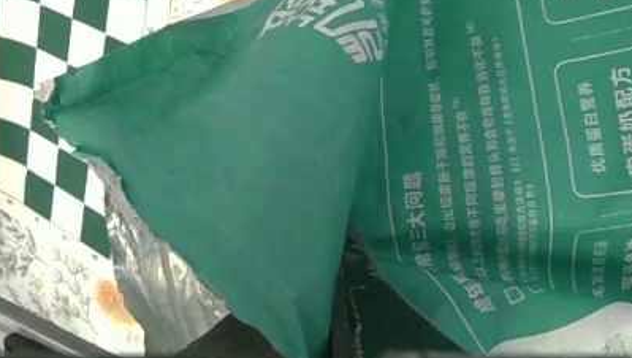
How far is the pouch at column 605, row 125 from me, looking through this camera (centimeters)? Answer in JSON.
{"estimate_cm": 16.2}
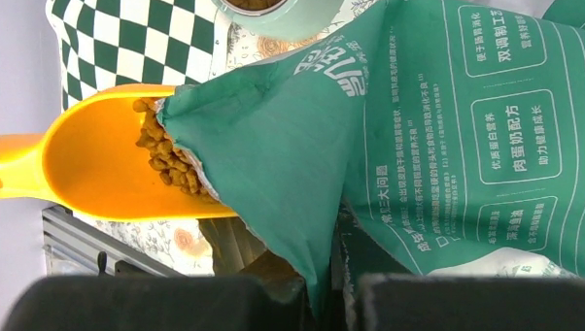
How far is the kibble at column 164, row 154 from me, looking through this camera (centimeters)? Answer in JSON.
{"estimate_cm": 19.0}
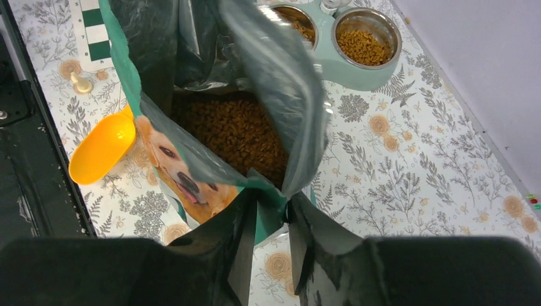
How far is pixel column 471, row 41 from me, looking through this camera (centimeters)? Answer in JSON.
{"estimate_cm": 50.6}
